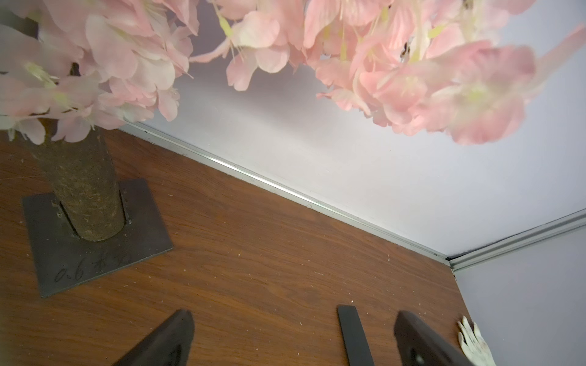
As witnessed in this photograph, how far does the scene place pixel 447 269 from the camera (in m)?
0.64

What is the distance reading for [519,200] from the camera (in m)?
0.48

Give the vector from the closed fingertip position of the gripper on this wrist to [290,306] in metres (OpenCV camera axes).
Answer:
(-0.005, 0.138, 0.269)

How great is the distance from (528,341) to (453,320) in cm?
17.1

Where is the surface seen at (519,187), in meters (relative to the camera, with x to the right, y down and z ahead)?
(0.506, -0.013, 0.455)

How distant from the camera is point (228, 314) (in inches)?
12.42

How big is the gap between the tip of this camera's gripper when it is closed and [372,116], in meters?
0.10

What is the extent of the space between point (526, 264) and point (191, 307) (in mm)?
814

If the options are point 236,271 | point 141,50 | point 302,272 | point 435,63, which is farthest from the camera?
point 302,272

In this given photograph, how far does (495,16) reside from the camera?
108 millimetres

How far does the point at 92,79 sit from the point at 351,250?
1.652 ft

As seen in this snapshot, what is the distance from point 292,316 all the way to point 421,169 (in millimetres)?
387

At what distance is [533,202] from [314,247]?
52.9cm

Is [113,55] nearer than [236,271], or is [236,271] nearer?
[113,55]

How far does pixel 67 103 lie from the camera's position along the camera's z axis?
0.10 metres

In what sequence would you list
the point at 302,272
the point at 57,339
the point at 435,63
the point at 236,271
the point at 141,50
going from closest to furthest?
the point at 435,63
the point at 141,50
the point at 57,339
the point at 236,271
the point at 302,272

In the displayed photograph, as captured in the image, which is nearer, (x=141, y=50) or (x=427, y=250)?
(x=141, y=50)

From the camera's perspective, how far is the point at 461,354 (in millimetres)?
66

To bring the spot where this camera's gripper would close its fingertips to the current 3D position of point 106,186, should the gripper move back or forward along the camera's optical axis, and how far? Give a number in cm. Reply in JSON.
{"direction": "forward", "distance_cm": 12.9}

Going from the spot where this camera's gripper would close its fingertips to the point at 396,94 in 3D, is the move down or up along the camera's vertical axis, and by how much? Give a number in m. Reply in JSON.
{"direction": "up", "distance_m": 0.093}

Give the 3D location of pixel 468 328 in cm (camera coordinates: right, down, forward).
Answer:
(46.3, 33.3, 53.9)

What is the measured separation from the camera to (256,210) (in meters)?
0.44

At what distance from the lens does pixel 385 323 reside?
0.43 metres

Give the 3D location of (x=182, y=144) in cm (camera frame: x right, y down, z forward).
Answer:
(-23.9, -9.7, 44.1)

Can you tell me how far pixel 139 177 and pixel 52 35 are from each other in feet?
1.06

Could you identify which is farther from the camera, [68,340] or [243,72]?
[68,340]

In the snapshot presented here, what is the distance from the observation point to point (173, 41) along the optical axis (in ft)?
0.38
